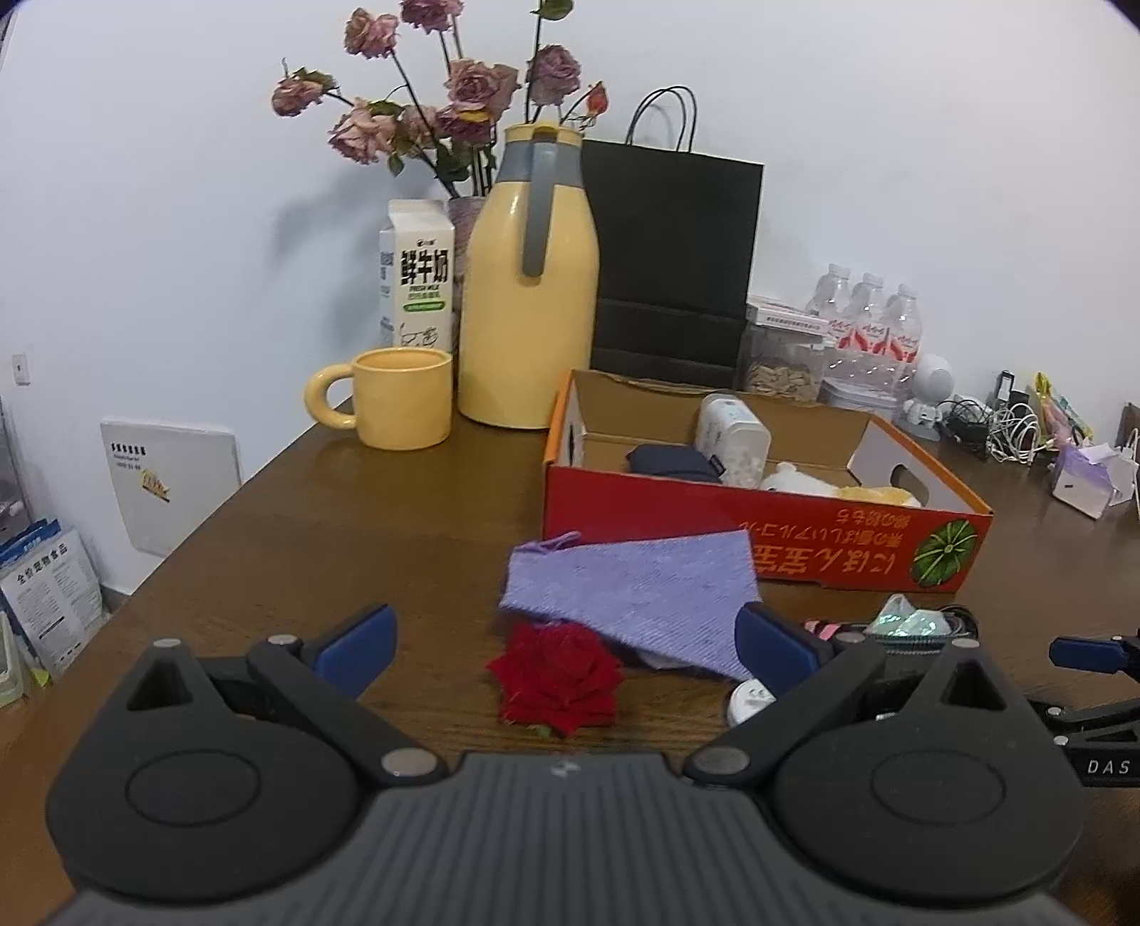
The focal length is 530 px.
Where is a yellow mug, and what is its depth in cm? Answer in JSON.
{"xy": [400, 407], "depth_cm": 45.0}
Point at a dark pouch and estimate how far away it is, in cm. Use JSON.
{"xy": [674, 460], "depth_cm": 42.2}
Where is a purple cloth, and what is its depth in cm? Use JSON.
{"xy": [635, 592], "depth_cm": 27.9}
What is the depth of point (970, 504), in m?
0.32
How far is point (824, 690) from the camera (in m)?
0.07
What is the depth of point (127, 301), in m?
0.73
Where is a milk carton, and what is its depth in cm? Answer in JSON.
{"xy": [417, 278], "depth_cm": 55.7}
